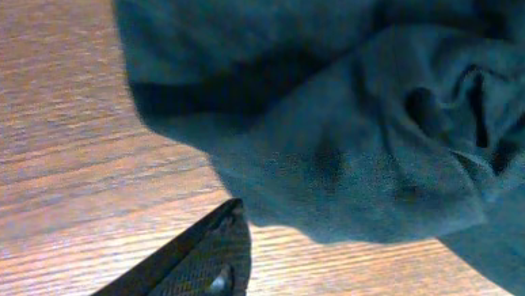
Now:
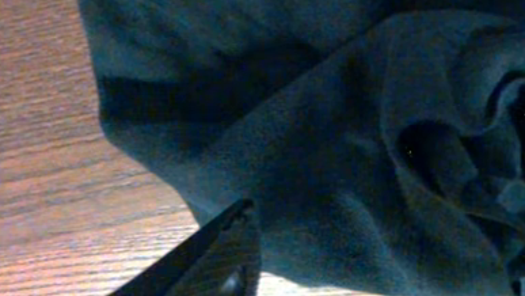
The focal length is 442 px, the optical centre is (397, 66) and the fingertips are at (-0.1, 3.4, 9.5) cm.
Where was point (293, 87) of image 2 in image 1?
[308, 86]
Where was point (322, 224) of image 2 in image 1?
[336, 187]
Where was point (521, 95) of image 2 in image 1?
[476, 83]
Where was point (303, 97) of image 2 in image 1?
[316, 92]
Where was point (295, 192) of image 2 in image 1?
[313, 164]
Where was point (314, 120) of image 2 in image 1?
[325, 110]
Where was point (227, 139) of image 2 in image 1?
[261, 124]
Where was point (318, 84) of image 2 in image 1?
[327, 84]
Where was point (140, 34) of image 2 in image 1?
[169, 47]
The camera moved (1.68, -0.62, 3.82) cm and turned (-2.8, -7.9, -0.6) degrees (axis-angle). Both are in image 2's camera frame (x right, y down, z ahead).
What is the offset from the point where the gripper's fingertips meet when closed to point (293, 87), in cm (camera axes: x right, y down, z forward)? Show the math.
Same point in image 1: (308, 86)
Lens distortion: small
Without the rotation = (308, 86) rotated by (2.8, 7.9, 0.6) degrees = (370, 64)
Disparity in x = 370 − 293 = 77 px
Pixels from centre = 370 − 397 = -27 px
Depth = (focal length × move right − pixels from centre × move ahead) / disparity = (442 × 1.68 − (-27) × 3.82) / 77 = (742.56 − (-103.14)) / 77 = 845.7 / 77 = 11.0 cm
Right of the camera = (x − centre x) × depth / focal length = (293 − 397) × 11.0 / 442 = -2.6 cm
Down from the camera = (y − centre y) × depth / focal length = (87 − 66) × 11.0 / 442 = 0.5 cm
Offset = (right, down, depth) − fingertips = (-2.6, 0.5, 11.0) − (-0.1, 3.4, 9.5) = (-2.5, -2.9, 1.5) cm
Would closing now pinch that exact spot? no
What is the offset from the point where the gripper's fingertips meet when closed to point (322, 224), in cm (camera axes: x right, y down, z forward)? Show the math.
Same point in image 1: (336, 187)
Lens distortion: small
Without the rotation = (336, 187) rotated by (2.8, 7.9, 0.6) degrees = (397, 163)
Disparity in x = 397 − 322 = 75 px
Pixels from centre = 397 − 397 = 0 px
Depth = (focal length × move right − pixels from centre × move ahead) / disparity = (442 × 1.68 − 0 × 3.82) / 75 = (742.56 − 0) / 75 = 742.56 / 75 = 9.9 cm
Right of the camera = (x − centre x) × depth / focal length = (322 − 397) × 9.9 / 442 = -1.7 cm
Down from the camera = (y − centre y) × depth / focal length = (224 − 66) × 9.9 / 442 = 3.5 cm
Offset = (right, down, depth) − fingertips = (-1.7, 3.5, 9.9) − (-0.1, 3.4, 9.5) = (-1.6, 0.1, 0.4) cm
Would closing now pinch that exact spot? yes
